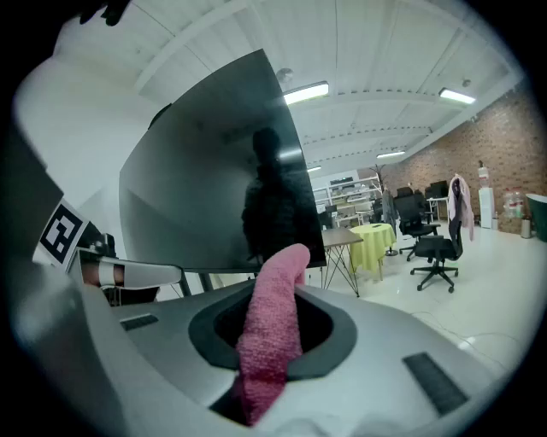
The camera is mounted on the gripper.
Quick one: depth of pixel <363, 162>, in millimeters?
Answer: I'd say 3804mm.
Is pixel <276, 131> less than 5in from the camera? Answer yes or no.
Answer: No.
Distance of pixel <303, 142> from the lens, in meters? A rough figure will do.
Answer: Close to 2.89m.
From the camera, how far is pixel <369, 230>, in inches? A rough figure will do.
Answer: Close to 58in.
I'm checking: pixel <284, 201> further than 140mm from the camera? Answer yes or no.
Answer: Yes.
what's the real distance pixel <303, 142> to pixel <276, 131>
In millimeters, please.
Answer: Around 3196mm, point to point.
